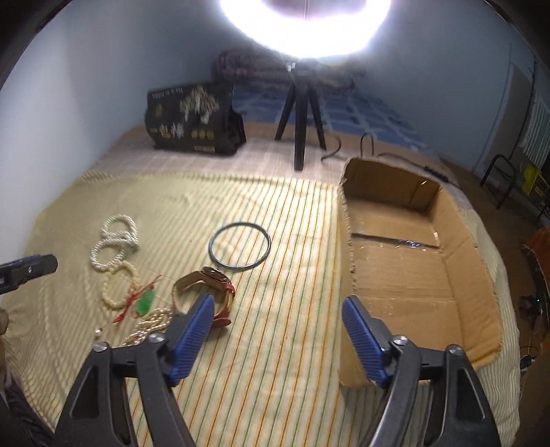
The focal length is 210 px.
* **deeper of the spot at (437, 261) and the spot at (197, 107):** The spot at (197, 107).
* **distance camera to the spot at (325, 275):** 21.4 cm.
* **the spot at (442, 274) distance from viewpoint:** 21.1 cm.
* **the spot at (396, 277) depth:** 20.9 cm.
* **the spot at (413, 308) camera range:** 18.2 cm.
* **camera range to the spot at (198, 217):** 26.4 cm.
